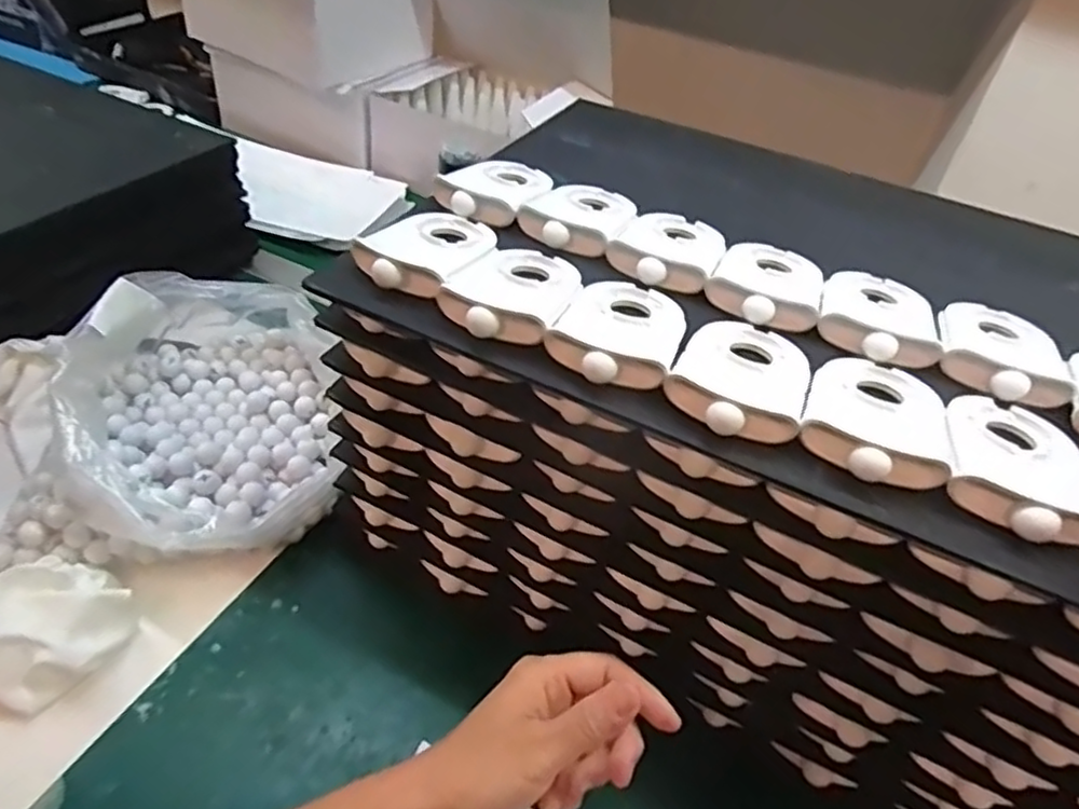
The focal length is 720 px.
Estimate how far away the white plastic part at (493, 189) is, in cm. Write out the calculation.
Edges: (433, 193), (553, 182)
True size ~ 7.6 cm
Size in pixels = sqrt((553 - 433)**2 + (193 - 182)**2) = 121 px
Depth = focal length * true size / size in pixels = 720 * 7.6 / 121 = 45.2 cm
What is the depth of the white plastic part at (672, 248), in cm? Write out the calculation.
Edges: (613, 238), (716, 268)
True size ~ 6.2 cm
Size in pixels = sqrt((716 - 613)**2 + (268 - 238)**2) = 107 px
Depth = focal length * true size / size in pixels = 720 * 6.2 / 107 = 41.7 cm
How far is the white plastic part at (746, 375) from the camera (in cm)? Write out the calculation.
Edges: (662, 382), (801, 416)
True size ~ 6.7 cm
Size in pixels = sqrt((801 - 662)**2 + (416 - 382)**2) = 143 px
Depth = focal length * true size / size in pixels = 720 * 6.7 / 143 = 33.7 cm
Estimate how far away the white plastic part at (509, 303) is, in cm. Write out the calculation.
Edges: (440, 287), (582, 287)
True size ~ 7.3 cm
Size in pixels = 582 - 440 = 142 px
Depth = focal length * true size / size in pixels = 720 * 7.3 / 142 = 37.0 cm
